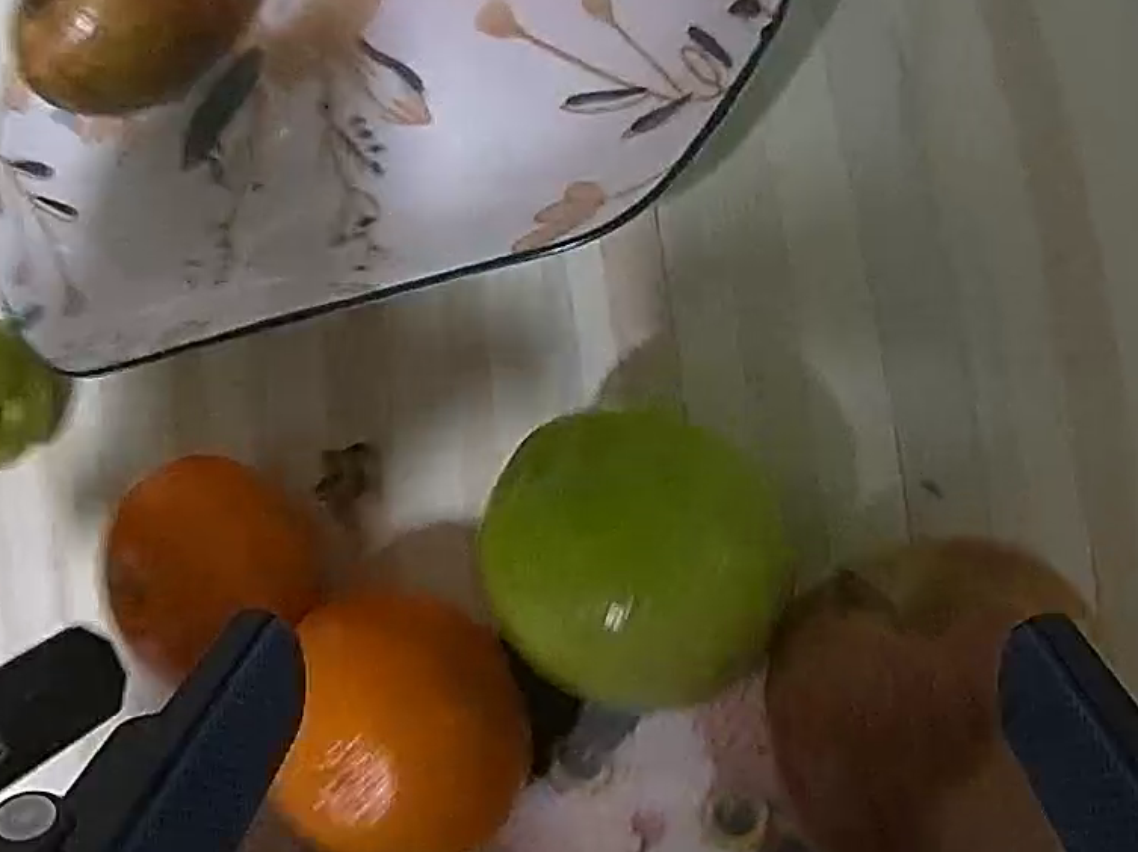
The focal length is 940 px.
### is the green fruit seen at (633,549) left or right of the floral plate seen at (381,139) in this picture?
Right.

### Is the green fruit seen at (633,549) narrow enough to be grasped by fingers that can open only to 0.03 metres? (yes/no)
No.

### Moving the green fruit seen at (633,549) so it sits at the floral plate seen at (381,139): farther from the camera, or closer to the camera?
Farther.

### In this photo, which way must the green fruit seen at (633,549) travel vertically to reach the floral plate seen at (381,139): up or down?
Up.

